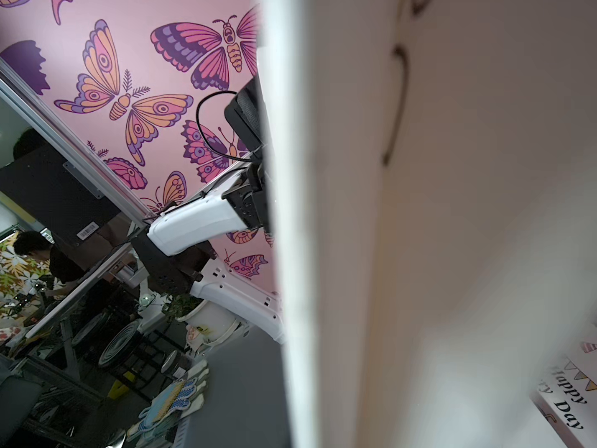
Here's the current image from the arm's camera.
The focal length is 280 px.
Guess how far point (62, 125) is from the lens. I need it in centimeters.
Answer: 67.5 centimeters
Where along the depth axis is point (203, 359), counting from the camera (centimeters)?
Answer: 92.3 centimeters
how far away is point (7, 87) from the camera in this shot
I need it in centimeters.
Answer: 62.6 centimeters
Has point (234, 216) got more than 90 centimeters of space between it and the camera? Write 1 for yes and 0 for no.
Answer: 0
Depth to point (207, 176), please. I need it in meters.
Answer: 0.742 meters
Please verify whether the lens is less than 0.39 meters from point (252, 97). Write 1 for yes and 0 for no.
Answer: 1
